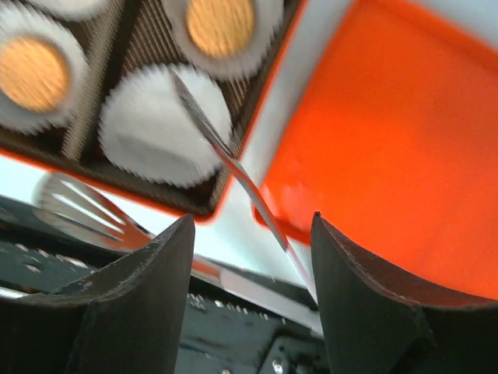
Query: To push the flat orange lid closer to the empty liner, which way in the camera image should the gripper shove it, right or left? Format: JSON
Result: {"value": "left"}
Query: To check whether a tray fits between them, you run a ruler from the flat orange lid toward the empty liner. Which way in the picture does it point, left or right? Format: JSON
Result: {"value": "left"}
